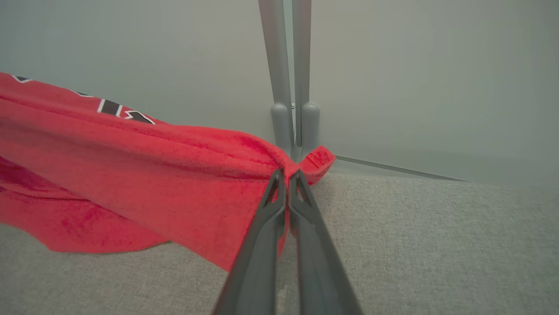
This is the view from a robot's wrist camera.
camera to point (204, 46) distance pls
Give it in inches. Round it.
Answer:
16 in
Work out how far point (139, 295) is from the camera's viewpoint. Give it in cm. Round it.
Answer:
15 cm
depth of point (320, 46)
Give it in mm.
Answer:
340 mm
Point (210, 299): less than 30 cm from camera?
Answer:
yes
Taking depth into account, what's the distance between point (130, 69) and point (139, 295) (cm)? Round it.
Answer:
48 cm
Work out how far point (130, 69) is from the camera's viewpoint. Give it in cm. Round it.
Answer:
46 cm
